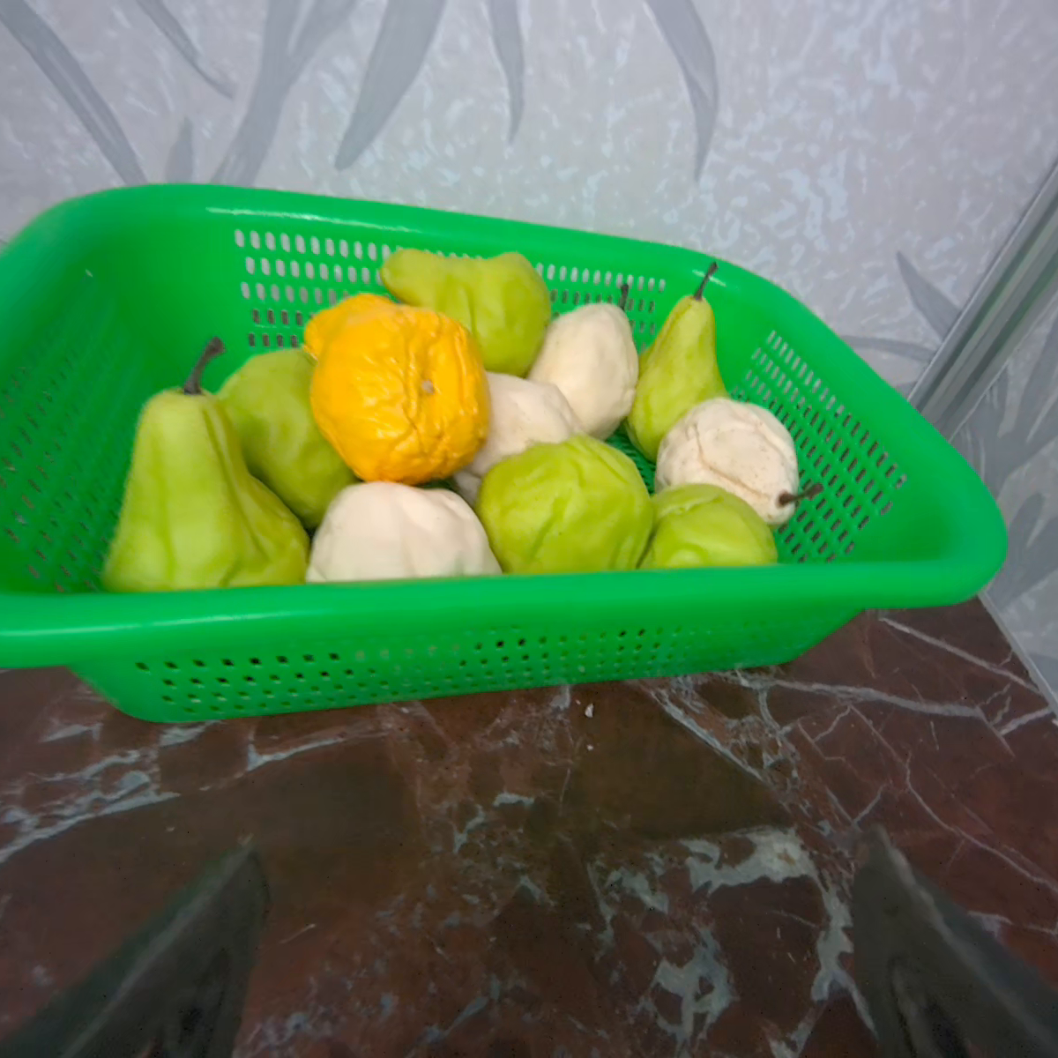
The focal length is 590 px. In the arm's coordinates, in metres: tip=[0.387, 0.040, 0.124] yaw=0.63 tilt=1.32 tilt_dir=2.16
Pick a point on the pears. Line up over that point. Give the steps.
Pears: pixel (569, 503)
Spot straight below the gripper: (483, 1042)
Error right in the image ≈ 0.011 m
Error up in the image ≈ 0.138 m
Image right, in the arm's axes = (cos(yaw), sin(yaw)) = (cos(0.63), sin(0.63)) = (0.808, 0.589)
Image up, in the arm's axes = (-sin(yaw), cos(yaw)) = (-0.589, 0.808)
Move = error right × image right + error up × image up = 0.011 × (0.808, 0.589) + 0.138 × (-0.589, 0.808) = (-0.072, 0.118) m
Target = tip + move = (0.387, 0.040) + (-0.072, 0.118) = (0.315, 0.158) m
Distance to move = √((-0.072)² + 0.118²) = 0.138 m
Lined up before the move (within 0.02 m)? 0.138 ≥ 0.02, so no
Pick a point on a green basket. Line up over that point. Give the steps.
Green basket: pixel (368, 631)
Spot straight below the gripper: (483, 1042)
Error right in the image ≈ -0.044 m
Error up in the image ≈ 0.058 m
Image right, in the arm's axes = (cos(yaw), sin(yaw)) = (cos(0.63), sin(0.63)) = (0.808, 0.589)
Image up, in the arm's axes = (-sin(yaw), cos(yaw)) = (-0.589, 0.808)
Move = error right × image right + error up × image up = -0.044 × (0.808, 0.589) + 0.058 × (-0.589, 0.808) = (-0.070, 0.021) m
Target = tip + move = (0.387, 0.040) + (-0.070, 0.021) = (0.317, 0.061) m
Distance to move = √((-0.070)² + 0.021²) = 0.073 m
Lined up before the move (within 0.02 m)? 0.073 ≥ 0.02, so no
